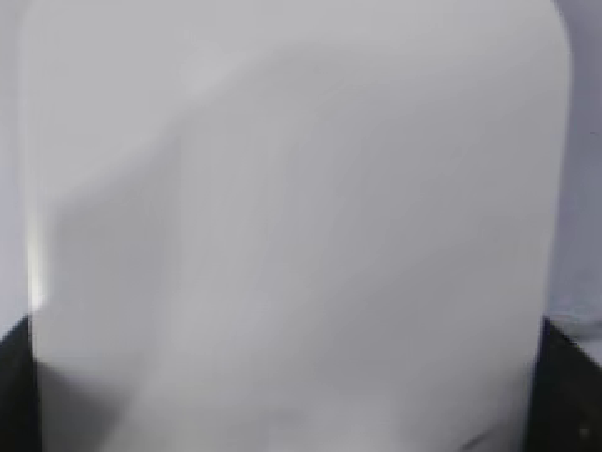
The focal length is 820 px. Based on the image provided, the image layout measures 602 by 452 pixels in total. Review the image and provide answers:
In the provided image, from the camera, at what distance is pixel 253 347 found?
0.106 m

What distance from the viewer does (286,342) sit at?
0.106m

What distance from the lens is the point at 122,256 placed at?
10.2cm

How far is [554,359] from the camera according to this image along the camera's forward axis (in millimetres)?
100

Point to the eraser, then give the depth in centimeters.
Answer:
(293, 231), 10.2 centimeters

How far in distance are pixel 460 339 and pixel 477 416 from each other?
0.036 ft

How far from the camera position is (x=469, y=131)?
0.099 meters

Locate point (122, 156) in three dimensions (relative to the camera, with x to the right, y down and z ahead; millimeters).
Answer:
(-22, -8, 99)

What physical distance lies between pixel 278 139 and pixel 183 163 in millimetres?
12

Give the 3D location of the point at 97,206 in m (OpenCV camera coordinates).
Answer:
(-0.025, -0.002, 0.100)

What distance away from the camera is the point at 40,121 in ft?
0.320

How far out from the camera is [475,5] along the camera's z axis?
0.096 meters

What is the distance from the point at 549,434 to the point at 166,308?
47 mm

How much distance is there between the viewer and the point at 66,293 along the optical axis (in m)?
0.103
